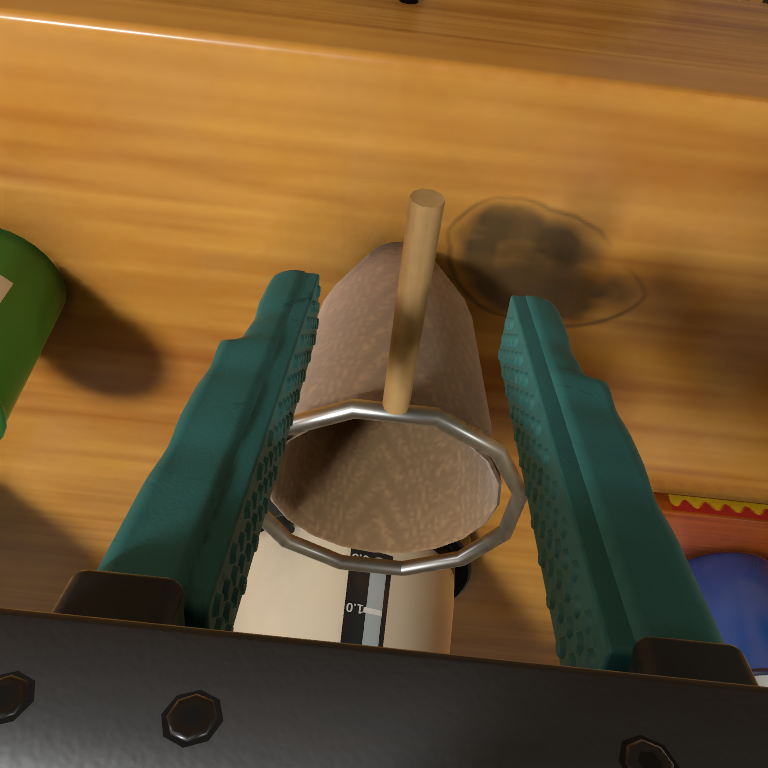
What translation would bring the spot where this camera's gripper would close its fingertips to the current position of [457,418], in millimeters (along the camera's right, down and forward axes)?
(16, 27, 43)

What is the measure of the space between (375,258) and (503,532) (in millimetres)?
127

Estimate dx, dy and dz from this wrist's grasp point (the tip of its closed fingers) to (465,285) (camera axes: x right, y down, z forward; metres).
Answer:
(0.033, -0.031, 0.168)

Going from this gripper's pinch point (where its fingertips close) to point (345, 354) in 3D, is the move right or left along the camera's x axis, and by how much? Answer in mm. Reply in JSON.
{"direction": "left", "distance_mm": 20}

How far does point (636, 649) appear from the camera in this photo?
77mm

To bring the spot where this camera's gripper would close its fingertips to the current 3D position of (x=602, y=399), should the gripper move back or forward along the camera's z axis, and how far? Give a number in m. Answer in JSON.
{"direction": "back", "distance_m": 0.043}

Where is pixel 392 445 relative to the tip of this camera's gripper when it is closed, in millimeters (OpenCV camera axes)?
(-3, 44, 136)

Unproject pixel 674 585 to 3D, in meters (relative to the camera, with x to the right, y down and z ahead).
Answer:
(0.036, 0.025, 0.086)

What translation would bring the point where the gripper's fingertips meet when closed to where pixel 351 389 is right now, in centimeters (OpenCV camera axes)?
(-1.7, 1.9, 5.7)

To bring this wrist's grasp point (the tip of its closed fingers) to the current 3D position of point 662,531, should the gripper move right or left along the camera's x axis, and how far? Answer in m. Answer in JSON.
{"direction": "right", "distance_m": 0.032}

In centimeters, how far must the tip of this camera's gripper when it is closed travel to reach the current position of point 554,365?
4.5

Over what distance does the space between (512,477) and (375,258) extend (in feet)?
0.40

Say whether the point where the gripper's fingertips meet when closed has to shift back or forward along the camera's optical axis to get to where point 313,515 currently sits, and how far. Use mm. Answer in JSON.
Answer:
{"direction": "forward", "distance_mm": 102}

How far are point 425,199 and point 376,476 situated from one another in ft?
0.53

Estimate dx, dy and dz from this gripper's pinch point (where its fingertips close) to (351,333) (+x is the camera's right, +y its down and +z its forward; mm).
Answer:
(-19, -2, 83)

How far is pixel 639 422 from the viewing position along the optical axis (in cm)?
39.8

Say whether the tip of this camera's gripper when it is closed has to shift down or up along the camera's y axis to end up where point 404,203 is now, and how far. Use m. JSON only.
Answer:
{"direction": "up", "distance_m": 0.063}

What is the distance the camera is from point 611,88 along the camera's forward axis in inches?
10.39

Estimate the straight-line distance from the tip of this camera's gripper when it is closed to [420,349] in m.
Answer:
0.07

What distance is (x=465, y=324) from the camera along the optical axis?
0.28 m
